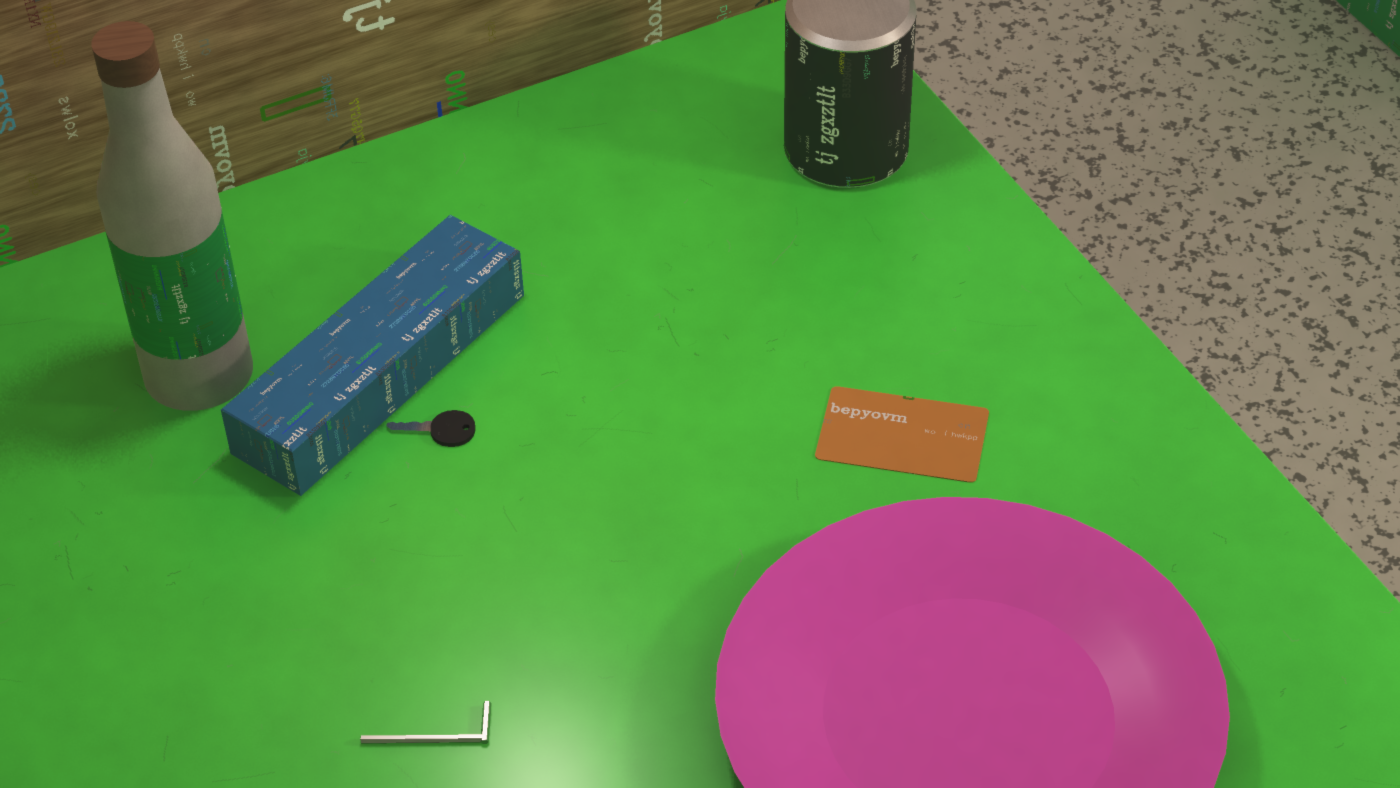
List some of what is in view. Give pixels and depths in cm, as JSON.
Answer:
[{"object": "card", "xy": [902, 434], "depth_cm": 136.5}, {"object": "bottle", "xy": [166, 234], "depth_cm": 129.2}]

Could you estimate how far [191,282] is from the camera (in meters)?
1.320

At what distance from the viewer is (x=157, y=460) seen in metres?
1.361

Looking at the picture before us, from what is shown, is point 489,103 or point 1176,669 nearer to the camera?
point 1176,669

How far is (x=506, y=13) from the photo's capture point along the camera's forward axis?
1.520m

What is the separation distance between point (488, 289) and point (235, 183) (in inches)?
7.80

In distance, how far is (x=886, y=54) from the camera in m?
1.428

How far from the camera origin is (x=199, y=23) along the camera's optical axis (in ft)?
4.655

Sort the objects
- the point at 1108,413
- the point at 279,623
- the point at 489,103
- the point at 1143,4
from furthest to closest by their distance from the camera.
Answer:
the point at 1143,4 > the point at 489,103 > the point at 1108,413 > the point at 279,623

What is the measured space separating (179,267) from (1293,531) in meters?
0.587

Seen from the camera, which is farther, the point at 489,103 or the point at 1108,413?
the point at 489,103

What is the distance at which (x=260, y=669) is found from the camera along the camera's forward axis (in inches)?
49.81

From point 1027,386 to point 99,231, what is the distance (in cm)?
54.1

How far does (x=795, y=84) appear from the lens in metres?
1.459

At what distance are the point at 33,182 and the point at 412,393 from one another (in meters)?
0.253

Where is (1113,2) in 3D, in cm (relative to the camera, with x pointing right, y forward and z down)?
(46.0, 284.5, -43.5)

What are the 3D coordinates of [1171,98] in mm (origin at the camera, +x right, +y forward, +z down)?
(503, 2732, -315)

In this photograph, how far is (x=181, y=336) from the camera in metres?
1.344
